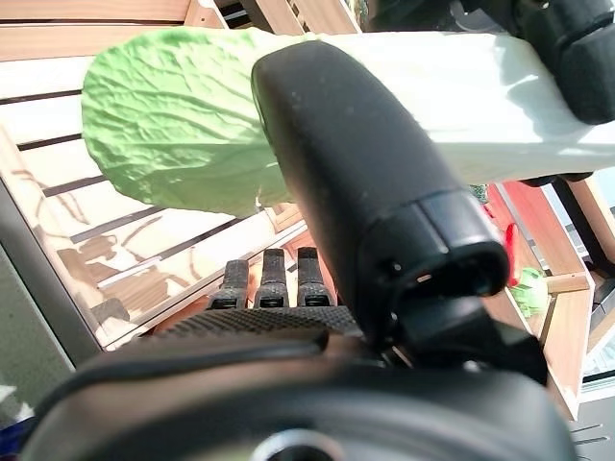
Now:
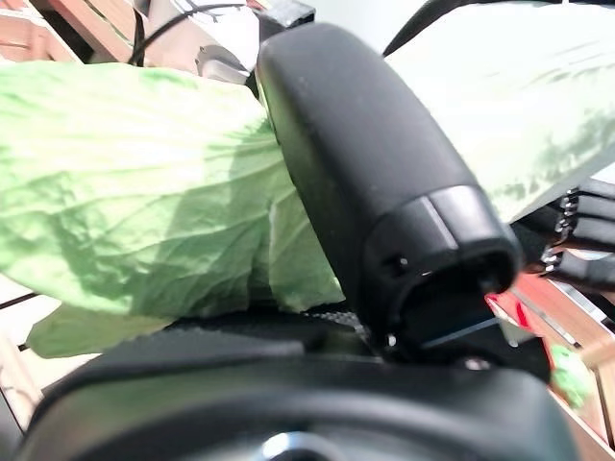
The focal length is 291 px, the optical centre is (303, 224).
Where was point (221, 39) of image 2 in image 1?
out of view
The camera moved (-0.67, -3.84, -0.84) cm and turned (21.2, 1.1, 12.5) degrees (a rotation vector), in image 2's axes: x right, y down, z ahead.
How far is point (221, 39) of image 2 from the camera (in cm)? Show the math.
Same point in image 1: out of view, so can't triangulate
Depth by eye ≈ 23.6 cm
